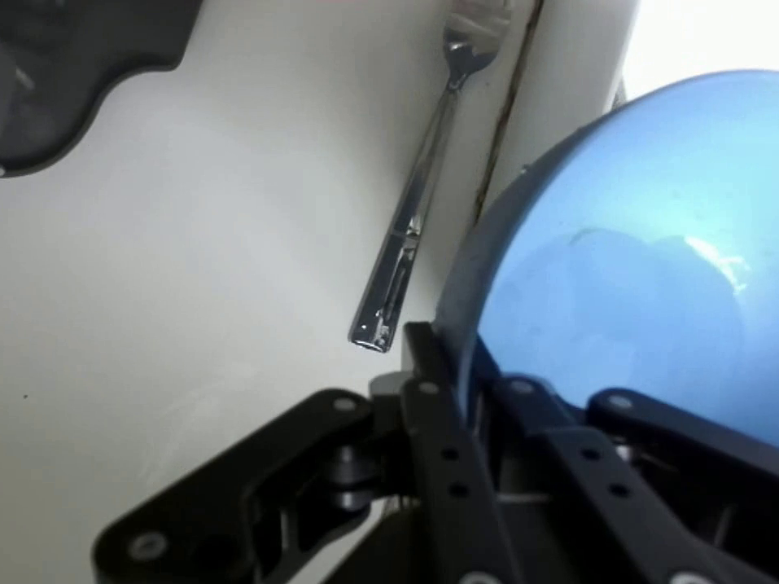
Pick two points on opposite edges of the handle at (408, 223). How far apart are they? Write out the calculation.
Physical span ≈ 12.5 cm
Edges: (367, 348), (454, 87)
Span in the image = sqrt((454 - 367)^2 + (348 - 87)^2) = 275 px
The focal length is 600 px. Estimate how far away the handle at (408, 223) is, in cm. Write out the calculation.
Depth = focal length * physical span / span in the image = 600 * 12.5 / 275 = 27.3 cm
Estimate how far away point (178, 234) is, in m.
0.266
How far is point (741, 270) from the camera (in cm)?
19.1
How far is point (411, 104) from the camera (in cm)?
27.1
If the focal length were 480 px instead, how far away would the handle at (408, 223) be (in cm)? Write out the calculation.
Depth = focal length * physical span / span in the image = 480 * 12.5 / 275 = 21.8 cm
